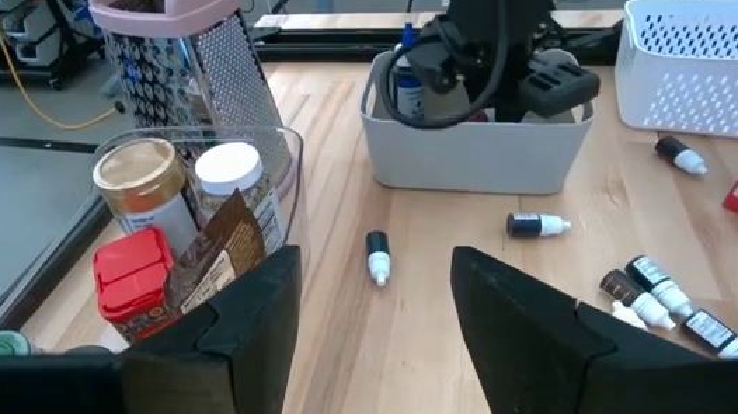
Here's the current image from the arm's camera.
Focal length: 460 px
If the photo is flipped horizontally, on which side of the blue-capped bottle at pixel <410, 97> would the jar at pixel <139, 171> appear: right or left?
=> Right.
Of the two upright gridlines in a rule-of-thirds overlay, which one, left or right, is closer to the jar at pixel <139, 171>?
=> Left.
